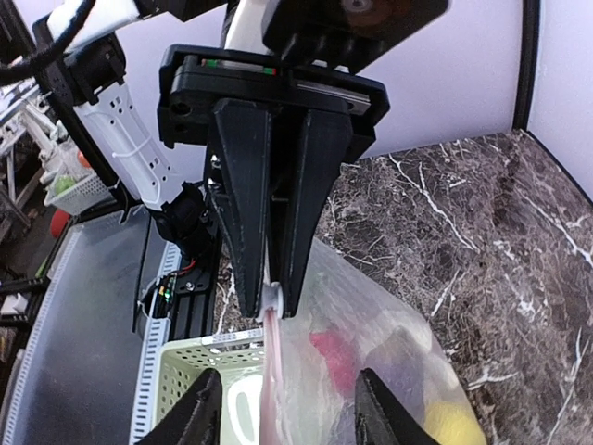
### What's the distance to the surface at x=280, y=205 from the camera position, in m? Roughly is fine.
0.15 meters

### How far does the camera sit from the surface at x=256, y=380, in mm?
384 millimeters

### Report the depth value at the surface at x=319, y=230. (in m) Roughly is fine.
0.54 meters

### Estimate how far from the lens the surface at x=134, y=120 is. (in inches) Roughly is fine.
15 inches

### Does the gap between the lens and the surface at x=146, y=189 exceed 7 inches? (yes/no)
Yes

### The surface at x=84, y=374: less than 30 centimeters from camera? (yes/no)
No

